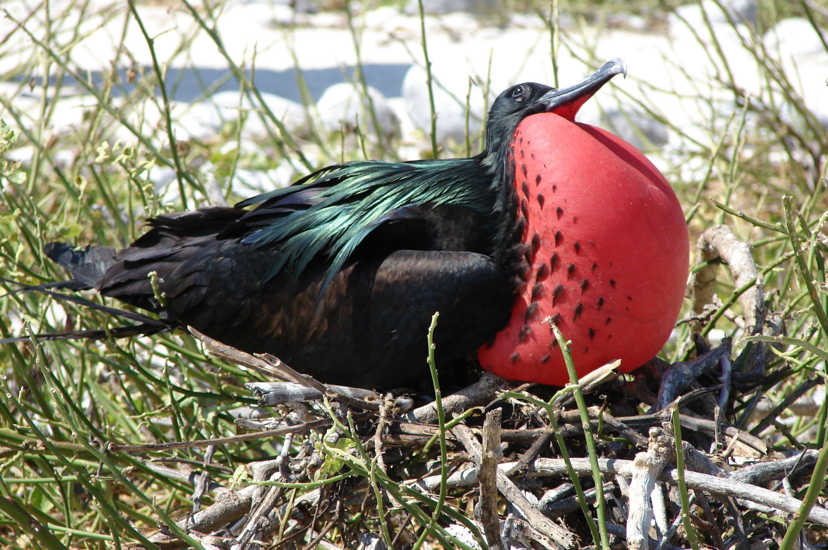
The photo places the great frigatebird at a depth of one hundred eight centimetres.
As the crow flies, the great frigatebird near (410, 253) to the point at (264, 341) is nineteen centimetres.
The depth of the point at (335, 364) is one hundred twelve centimetres.
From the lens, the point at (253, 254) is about one hundred fourteen centimetres away.
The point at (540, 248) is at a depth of one hundred four centimetres.
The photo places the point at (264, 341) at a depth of one hundred fifteen centimetres.
